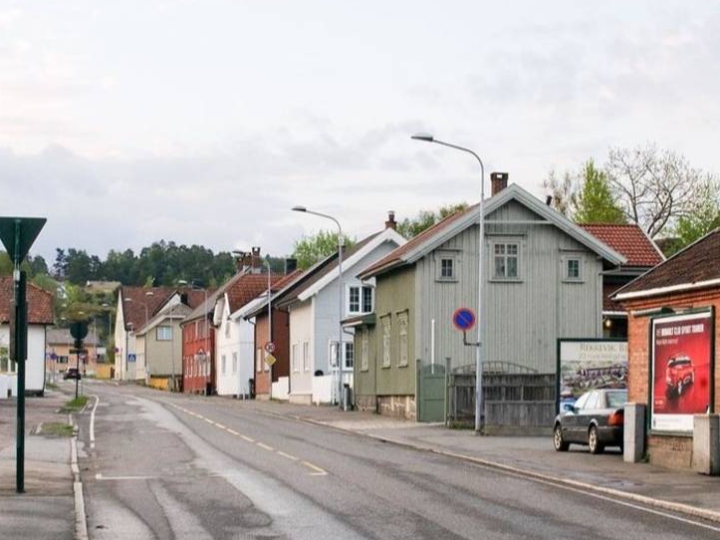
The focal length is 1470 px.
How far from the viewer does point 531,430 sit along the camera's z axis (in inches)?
1517

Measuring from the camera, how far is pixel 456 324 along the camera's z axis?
36.6 meters

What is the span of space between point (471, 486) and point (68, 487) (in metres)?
5.87

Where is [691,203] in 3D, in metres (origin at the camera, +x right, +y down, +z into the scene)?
(17.14, -3.42, 76.20)

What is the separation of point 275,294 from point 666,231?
68.6 feet

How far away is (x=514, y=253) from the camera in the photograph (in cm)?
5019

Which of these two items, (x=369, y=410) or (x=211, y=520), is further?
(x=369, y=410)

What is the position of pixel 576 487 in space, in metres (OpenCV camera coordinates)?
(3.25, 3.27, 22.17)

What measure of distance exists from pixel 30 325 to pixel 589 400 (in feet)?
167

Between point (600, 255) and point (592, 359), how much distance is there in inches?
575

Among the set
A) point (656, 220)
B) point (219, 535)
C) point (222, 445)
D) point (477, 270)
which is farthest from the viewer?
point (656, 220)

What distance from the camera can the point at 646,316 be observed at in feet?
90.8

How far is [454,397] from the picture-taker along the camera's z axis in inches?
1629

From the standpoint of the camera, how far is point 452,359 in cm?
4915

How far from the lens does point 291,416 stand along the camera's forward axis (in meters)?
50.9

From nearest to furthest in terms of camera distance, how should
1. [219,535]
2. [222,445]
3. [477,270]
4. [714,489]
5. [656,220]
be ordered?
[219,535] < [714,489] < [222,445] < [477,270] < [656,220]

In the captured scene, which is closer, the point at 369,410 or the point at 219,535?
the point at 219,535

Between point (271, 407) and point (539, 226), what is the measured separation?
53.3 feet

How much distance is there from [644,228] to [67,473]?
5772 centimetres

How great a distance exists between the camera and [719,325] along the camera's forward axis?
24.5 m

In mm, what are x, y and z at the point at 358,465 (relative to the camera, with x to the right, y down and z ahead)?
(-35, 3471, 26152)

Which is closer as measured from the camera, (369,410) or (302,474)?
(302,474)

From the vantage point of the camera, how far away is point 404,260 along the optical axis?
1911 inches
